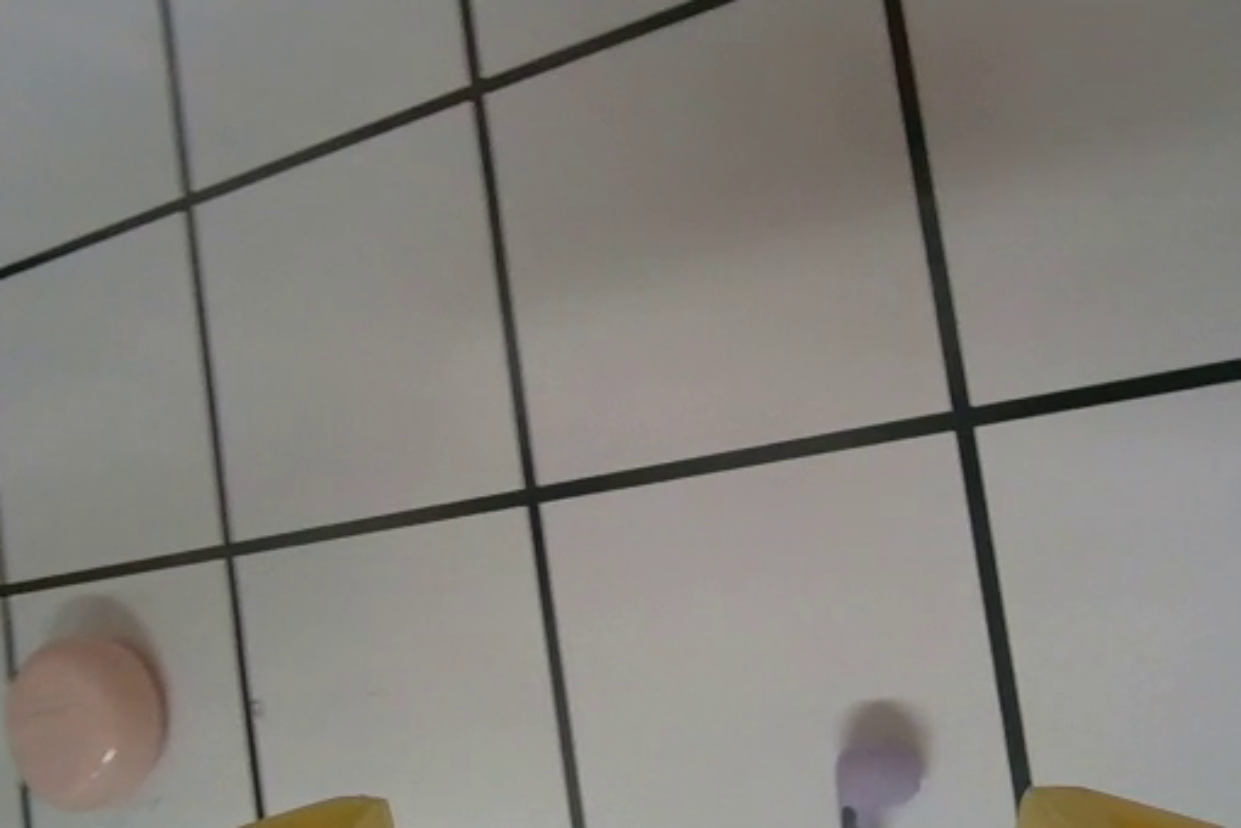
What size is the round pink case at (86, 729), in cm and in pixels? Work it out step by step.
Physical span ≈ 4.9 cm
Edge pixels: (86, 636), (86, 809)
Span in the image = 809 - 636 = 173 px
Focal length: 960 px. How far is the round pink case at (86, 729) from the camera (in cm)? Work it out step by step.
Distance = focal length * physical span / span in the image = 960 * 4.9 / 173 = 27.2 cm
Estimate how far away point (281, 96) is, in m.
0.26
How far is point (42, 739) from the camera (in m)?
0.27
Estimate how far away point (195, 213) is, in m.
0.27
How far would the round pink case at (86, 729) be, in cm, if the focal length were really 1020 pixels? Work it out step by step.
Distance = focal length * physical span / span in the image = 1020 * 4.9 / 173 = 28.9 cm
